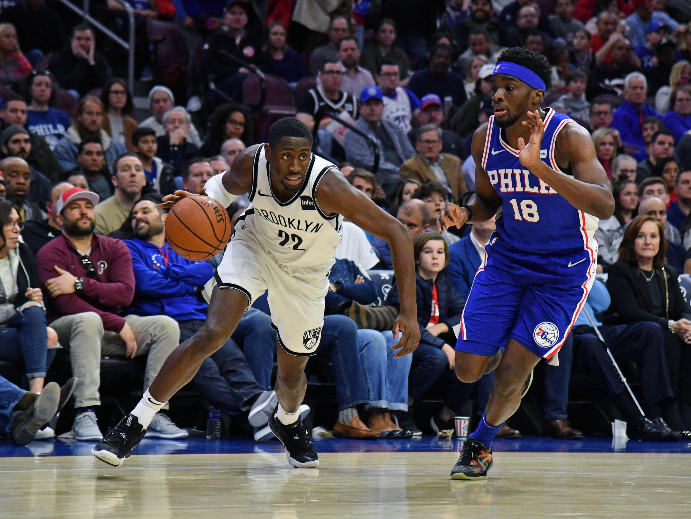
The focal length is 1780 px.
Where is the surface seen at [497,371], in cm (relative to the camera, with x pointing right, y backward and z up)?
(71, -826, -52)

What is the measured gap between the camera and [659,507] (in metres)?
6.45

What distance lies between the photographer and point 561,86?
961 inches

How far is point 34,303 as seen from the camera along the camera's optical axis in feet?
38.1

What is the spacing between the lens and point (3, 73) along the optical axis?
743 inches

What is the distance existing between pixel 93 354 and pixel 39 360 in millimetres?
370

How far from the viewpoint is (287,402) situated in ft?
29.8

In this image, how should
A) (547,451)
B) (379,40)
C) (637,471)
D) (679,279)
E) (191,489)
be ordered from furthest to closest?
(379,40) → (679,279) → (547,451) → (637,471) → (191,489)

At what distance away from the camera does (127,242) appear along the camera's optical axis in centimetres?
1324

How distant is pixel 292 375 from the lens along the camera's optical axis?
29.2 ft

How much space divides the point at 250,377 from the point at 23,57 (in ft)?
28.0

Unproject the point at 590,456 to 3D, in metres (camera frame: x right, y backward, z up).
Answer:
(1.48, -10.72, -1.19)

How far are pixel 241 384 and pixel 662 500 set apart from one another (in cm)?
558

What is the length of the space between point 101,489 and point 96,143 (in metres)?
8.94

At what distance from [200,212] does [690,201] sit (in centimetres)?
1088

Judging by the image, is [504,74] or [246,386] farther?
[246,386]

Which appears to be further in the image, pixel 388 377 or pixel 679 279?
pixel 679 279

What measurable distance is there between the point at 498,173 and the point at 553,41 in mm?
18943

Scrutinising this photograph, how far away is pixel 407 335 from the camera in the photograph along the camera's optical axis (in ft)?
25.1

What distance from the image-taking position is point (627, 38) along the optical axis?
2800 cm

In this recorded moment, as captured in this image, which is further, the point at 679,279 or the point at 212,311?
the point at 679,279

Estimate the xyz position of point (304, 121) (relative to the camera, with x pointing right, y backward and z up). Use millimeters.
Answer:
(-456, -19594, 1524)

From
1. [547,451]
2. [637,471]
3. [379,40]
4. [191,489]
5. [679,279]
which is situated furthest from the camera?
[379,40]
